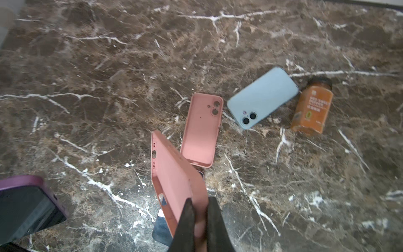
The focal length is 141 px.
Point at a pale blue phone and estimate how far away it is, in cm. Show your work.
Position in the image: (261, 98)
Endpoints: (233, 117), (290, 77)
Apparent span = sqrt((290 - 233)^2 + (117 - 77)^2) = 70 px
Real span: about 15.2 cm
Distance from the camera = focal length * real span / apparent span = 141 * 15.2 / 70 = 30.6 cm
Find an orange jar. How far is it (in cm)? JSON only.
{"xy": [312, 109], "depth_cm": 26.3}
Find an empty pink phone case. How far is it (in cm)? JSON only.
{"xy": [172, 174], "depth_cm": 13.6}
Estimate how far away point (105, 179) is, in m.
0.317
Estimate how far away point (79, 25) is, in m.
0.407
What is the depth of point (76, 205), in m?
0.312
